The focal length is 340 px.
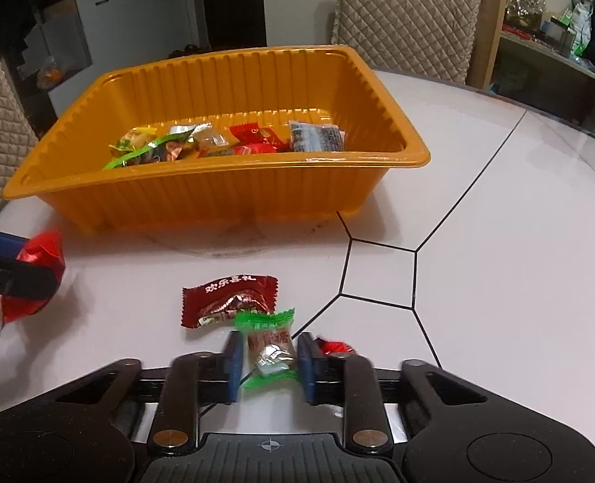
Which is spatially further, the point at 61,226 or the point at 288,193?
the point at 61,226

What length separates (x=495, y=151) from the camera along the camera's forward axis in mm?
313

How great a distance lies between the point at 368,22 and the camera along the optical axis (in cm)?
85.6

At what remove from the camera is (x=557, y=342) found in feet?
0.560

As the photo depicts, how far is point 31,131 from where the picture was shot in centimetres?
66.4

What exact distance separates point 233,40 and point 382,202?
3088 millimetres

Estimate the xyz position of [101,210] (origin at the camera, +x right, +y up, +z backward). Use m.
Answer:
(-0.134, 0.023, -0.207)

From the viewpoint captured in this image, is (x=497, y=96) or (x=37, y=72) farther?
(x=37, y=72)

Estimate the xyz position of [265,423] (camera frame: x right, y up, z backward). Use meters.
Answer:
(-0.014, -0.088, -0.148)

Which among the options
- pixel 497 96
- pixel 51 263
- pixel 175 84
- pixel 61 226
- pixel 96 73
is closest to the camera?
pixel 51 263

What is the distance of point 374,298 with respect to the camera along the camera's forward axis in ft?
0.644

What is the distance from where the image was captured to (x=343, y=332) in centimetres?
18.2

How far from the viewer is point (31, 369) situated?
155mm

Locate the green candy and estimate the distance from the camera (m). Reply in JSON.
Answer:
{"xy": [268, 344], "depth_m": 0.136}

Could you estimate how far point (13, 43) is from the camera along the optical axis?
1.189 metres

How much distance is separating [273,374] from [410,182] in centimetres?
19.9

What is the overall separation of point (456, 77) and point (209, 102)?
0.876 m

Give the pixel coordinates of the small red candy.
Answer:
[332,346]

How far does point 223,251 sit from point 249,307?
5.3 cm
